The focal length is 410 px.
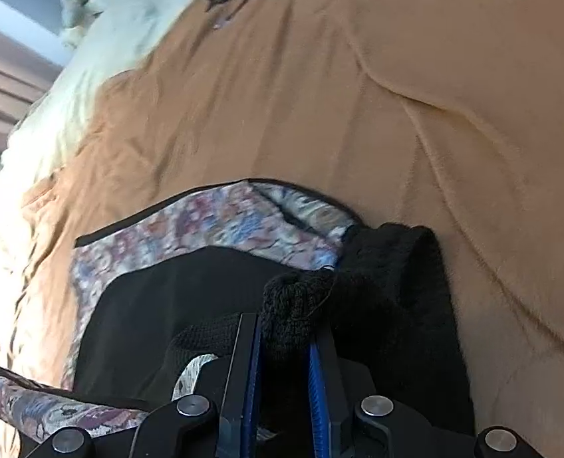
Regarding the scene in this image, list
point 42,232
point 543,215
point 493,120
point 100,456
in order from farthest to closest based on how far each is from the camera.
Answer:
point 42,232, point 493,120, point 543,215, point 100,456

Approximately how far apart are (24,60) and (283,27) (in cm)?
139.3

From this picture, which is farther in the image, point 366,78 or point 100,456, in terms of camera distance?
point 366,78

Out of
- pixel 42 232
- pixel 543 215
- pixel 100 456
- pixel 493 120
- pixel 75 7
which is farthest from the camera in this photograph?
pixel 75 7

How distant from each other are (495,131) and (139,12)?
3.311ft

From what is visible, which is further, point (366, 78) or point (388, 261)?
point (366, 78)

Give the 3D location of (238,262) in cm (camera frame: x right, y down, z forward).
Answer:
(-2.7, 2.1, 26.3)

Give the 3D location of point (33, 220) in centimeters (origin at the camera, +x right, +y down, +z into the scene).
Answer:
(-64.1, -2.4, 97.3)

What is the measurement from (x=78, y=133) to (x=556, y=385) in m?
1.032

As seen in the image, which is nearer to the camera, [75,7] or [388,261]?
[388,261]

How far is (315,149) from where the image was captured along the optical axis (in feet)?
0.966

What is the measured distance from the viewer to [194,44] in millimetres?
592

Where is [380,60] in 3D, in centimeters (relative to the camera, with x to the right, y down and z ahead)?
(6.9, -11.8, 27.9)

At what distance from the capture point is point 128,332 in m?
0.360

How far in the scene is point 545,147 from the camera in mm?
164

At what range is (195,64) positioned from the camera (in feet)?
1.830

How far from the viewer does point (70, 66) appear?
1242 mm

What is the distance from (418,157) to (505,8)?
0.122m

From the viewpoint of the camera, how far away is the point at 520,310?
0.474 feet

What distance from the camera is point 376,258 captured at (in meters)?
0.186

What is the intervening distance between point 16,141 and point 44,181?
476mm

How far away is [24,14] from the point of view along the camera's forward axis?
48.74 inches

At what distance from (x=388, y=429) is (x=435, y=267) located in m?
0.117
